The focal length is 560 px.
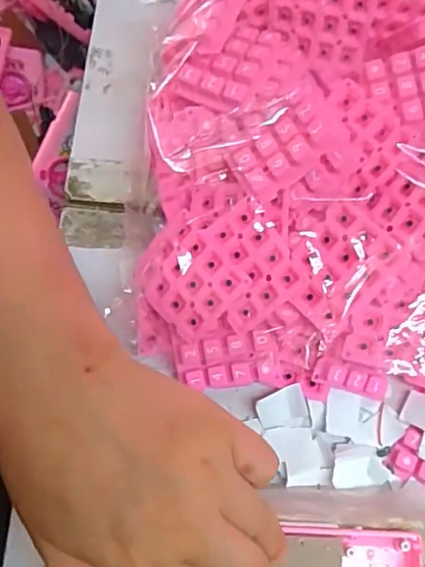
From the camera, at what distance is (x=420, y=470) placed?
1.005 feet

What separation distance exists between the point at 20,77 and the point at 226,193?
22.04 inches

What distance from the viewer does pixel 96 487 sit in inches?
7.96

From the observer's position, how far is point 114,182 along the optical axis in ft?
1.222

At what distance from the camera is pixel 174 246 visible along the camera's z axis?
0.317 m

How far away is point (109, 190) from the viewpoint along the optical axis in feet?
1.211

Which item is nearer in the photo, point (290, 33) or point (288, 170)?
point (288, 170)

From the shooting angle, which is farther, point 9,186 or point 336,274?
point 336,274

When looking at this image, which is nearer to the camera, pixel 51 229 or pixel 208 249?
pixel 51 229

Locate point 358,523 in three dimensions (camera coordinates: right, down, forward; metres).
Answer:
(0.077, 0.127, 0.275)

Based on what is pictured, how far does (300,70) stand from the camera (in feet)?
1.141

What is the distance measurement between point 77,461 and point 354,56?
0.932 ft

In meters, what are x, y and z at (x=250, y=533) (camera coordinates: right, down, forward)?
(0.016, 0.106, 0.223)

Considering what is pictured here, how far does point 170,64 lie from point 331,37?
0.096m

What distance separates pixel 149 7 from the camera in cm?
41.8

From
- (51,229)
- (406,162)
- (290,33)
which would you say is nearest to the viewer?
(51,229)

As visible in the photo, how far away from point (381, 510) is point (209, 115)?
0.240 m

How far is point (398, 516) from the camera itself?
0.912ft

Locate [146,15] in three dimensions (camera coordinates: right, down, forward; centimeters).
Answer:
(-4.4, -18.1, 41.8)

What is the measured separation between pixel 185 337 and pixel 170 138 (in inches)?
4.58

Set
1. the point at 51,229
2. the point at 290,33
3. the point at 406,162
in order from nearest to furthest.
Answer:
the point at 51,229 < the point at 406,162 < the point at 290,33

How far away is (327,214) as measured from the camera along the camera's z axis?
30.6 cm

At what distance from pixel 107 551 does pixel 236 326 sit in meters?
0.142
